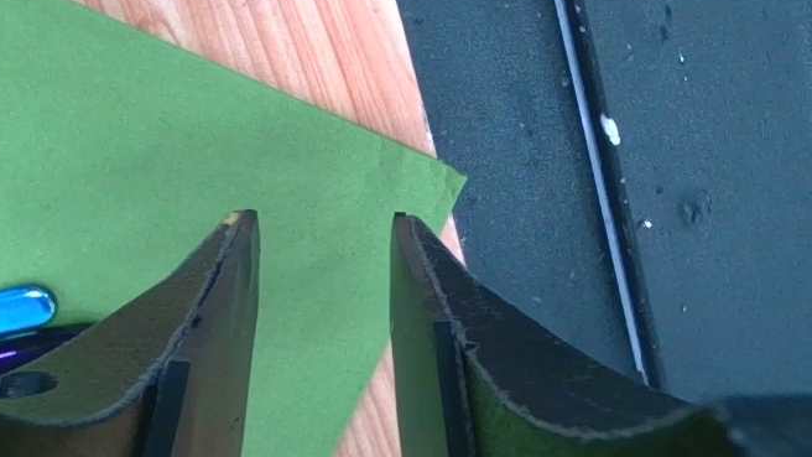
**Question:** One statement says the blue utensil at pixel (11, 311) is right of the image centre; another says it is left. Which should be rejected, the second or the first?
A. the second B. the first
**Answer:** B

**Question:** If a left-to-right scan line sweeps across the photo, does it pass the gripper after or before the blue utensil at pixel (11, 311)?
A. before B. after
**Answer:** B

